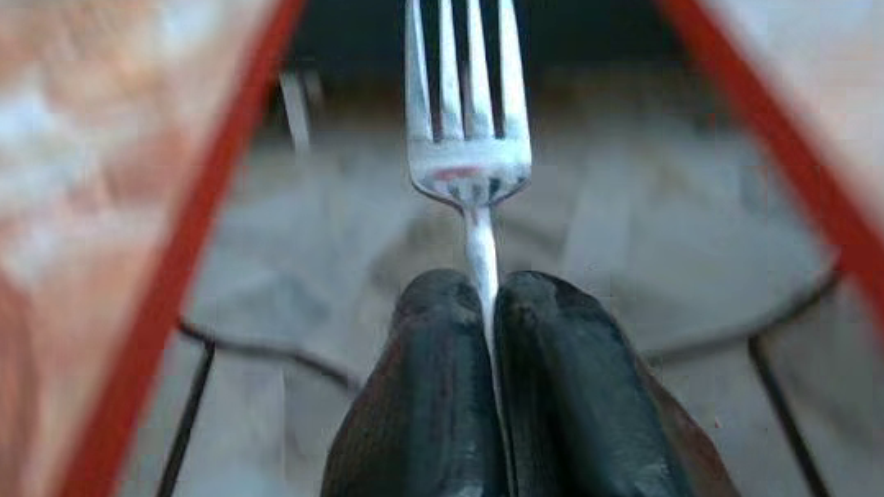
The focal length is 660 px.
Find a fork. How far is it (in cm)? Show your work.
Location: (463, 164)
Endpoints: (410, 176), (530, 164)
Span in the image = √((530 - 410)² + (176 - 164)²) = 121 px
Real span ≈ 2.2 cm
Depth = focal length · real span / span in the image = 660 · 2.2 / 121 = 12.0 cm
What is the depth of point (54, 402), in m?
0.146
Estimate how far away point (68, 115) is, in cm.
22.5
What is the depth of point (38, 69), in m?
0.250
